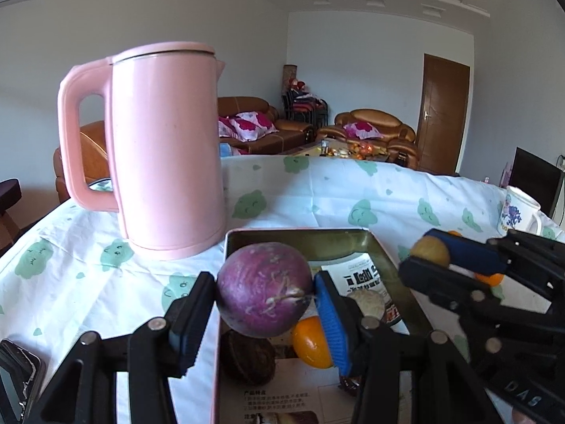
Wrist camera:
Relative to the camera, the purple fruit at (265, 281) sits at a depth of 3.9 in.
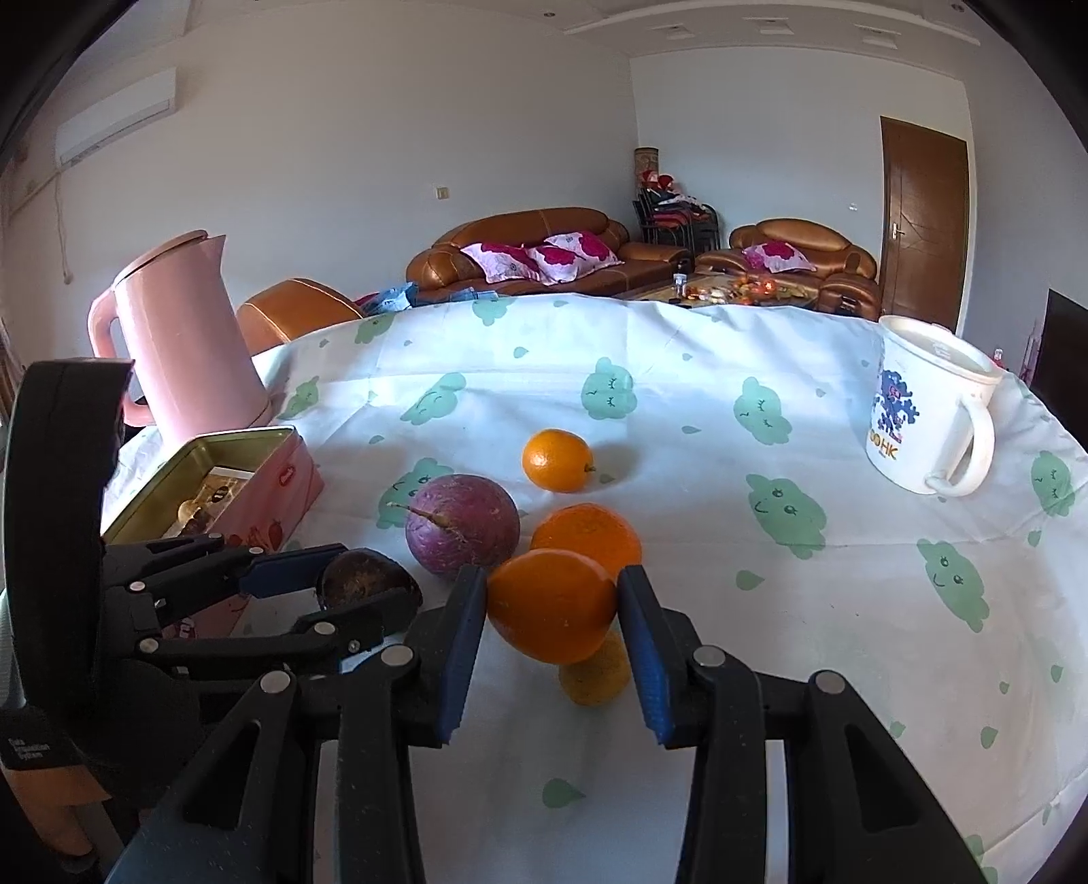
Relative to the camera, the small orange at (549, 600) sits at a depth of 4.3 in.
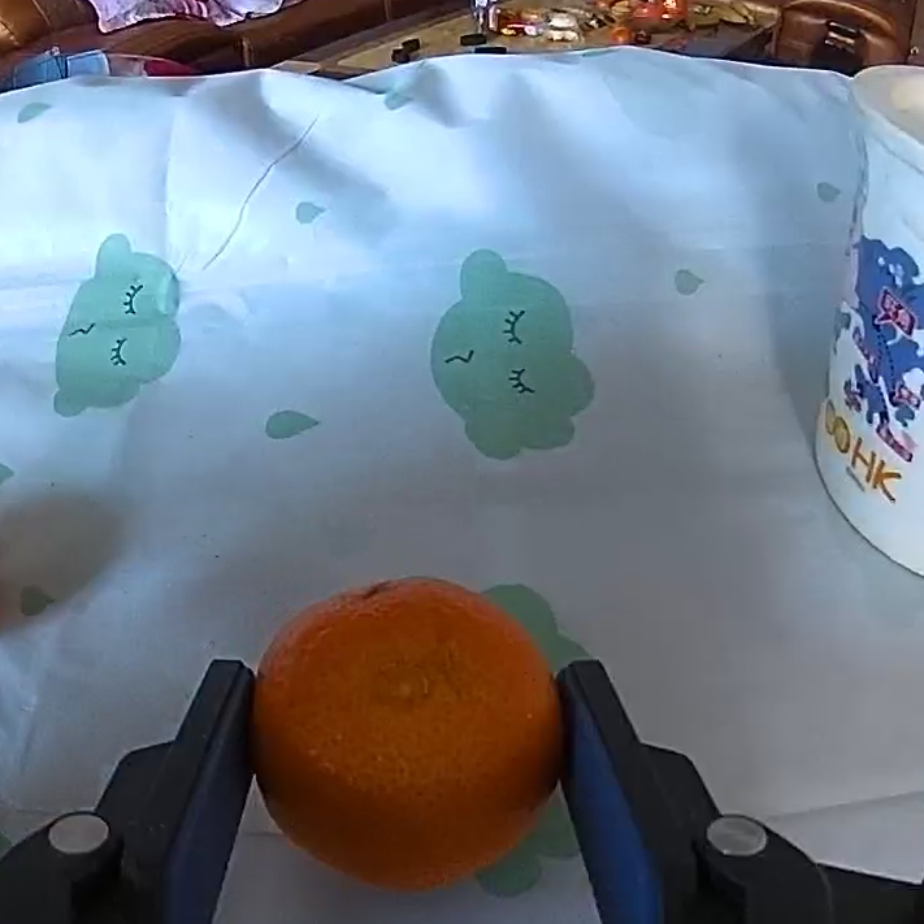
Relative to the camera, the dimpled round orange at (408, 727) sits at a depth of 3.9 in.
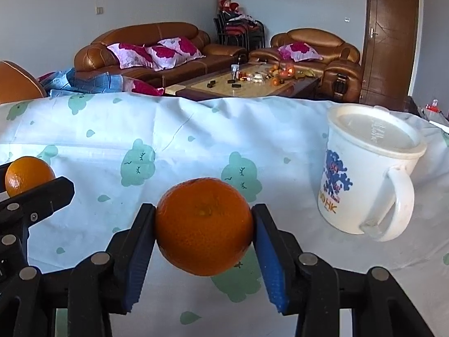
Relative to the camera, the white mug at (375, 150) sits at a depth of 5.8 in.
